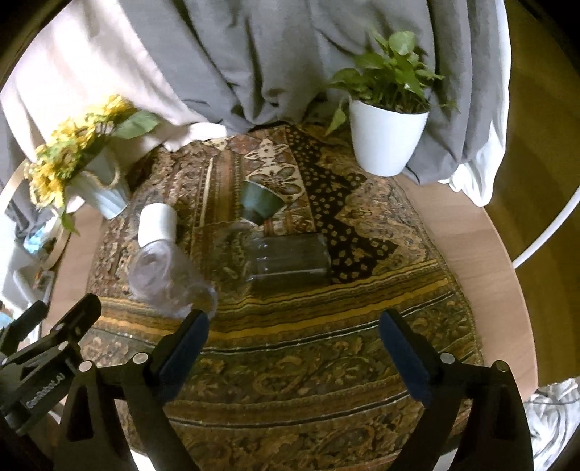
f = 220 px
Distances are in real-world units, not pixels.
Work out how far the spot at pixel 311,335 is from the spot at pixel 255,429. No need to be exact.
14 cm.
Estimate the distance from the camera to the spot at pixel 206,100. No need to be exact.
36 cm.
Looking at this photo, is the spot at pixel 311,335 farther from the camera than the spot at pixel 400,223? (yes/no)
No.
